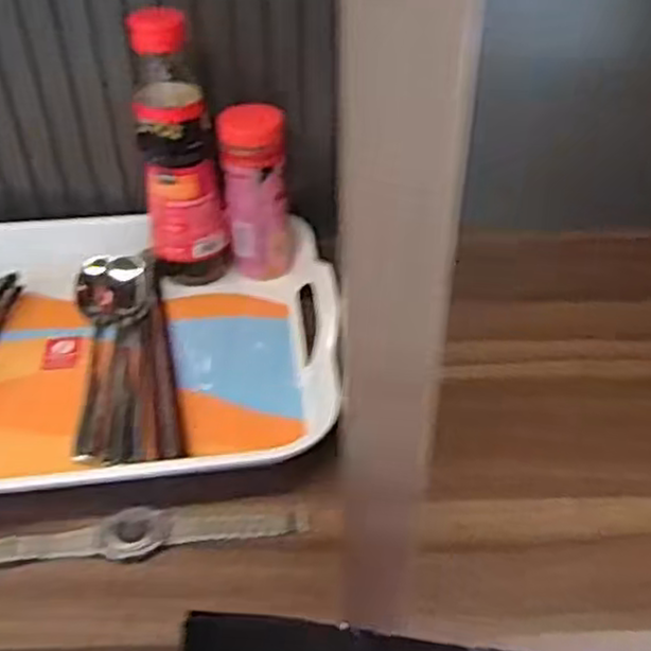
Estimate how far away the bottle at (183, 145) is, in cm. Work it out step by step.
Endpoints: (157, 6), (197, 285)
Actual span: about 20.1 cm
Apparent span = sqrt((197 - 157)^2 + (285 - 6)^2) = 282 px
Focal length: about 770 px
Depth = focal length * actual span / apparent span = 770 * 20.1 / 282 = 54.9 cm
